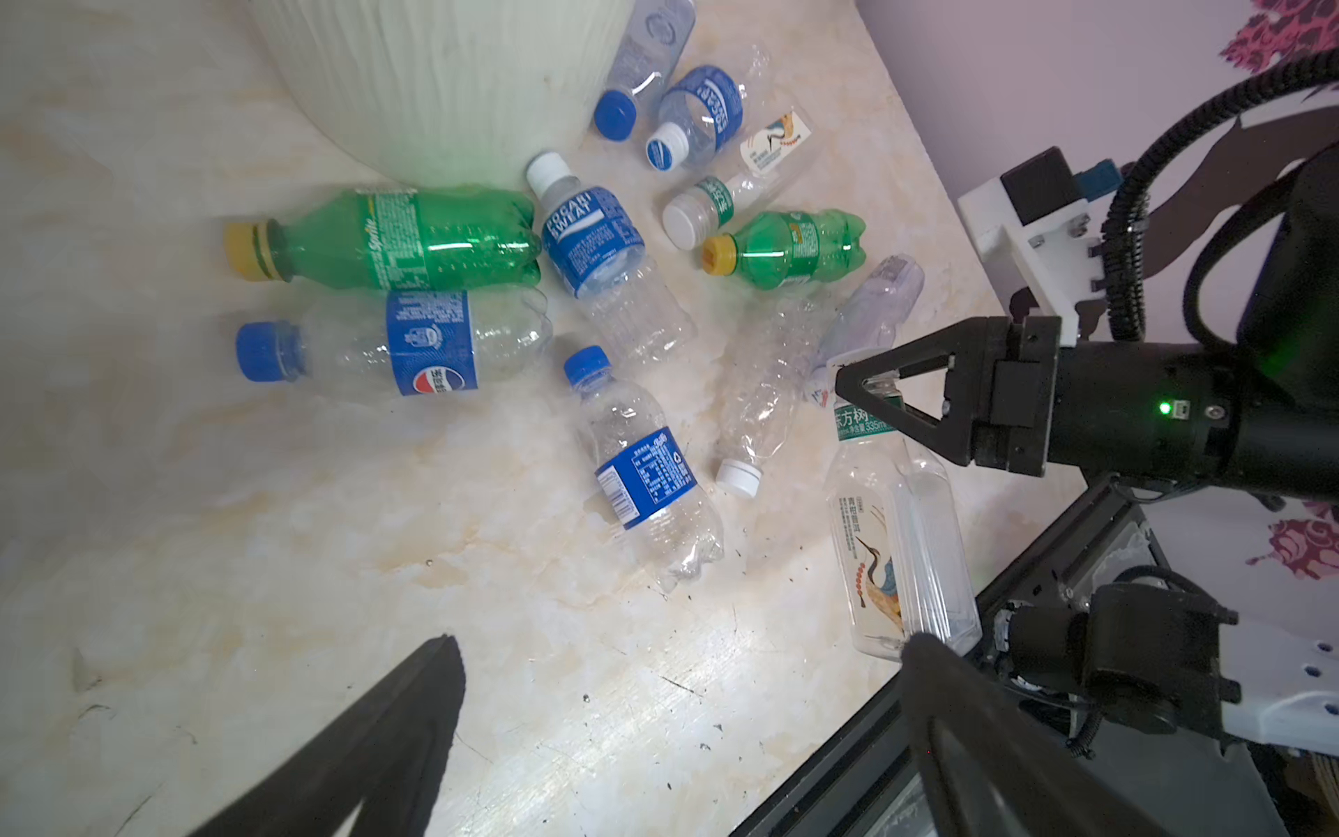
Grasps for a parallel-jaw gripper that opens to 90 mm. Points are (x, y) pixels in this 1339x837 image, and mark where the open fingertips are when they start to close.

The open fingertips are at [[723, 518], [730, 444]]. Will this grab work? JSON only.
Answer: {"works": true}

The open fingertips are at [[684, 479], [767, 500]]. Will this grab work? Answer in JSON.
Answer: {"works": false, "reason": "blocked"}

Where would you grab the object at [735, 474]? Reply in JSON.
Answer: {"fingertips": [[722, 508], [736, 453]]}

